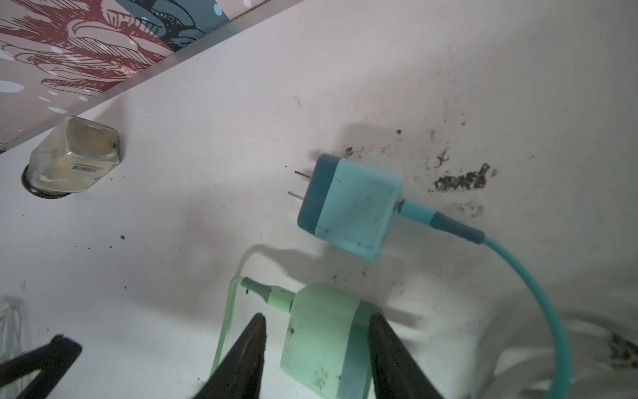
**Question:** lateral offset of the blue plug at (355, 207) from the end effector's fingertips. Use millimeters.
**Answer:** Best guess: 20 mm to the right.

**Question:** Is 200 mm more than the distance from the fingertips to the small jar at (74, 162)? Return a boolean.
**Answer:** False

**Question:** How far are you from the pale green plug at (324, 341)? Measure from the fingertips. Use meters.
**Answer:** I estimate 0.020 m.

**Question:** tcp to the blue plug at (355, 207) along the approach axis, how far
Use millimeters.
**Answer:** 33 mm from the fingertips.

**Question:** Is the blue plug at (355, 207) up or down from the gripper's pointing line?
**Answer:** Move up.

